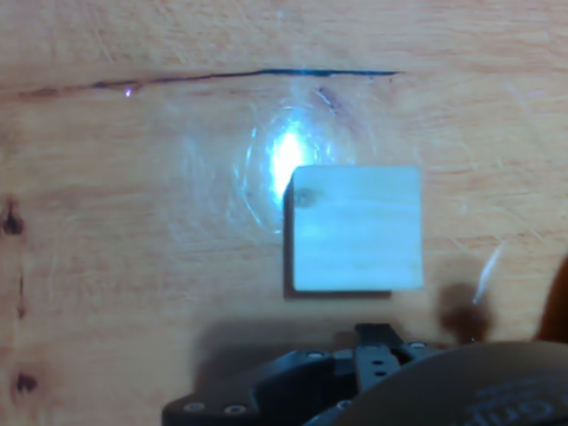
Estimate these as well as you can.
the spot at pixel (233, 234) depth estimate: 25.5 cm
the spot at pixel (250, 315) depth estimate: 25.2 cm
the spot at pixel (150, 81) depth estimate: 25.8 cm
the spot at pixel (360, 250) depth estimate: 20.9 cm
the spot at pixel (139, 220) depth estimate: 25.4 cm
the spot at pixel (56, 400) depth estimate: 24.6 cm
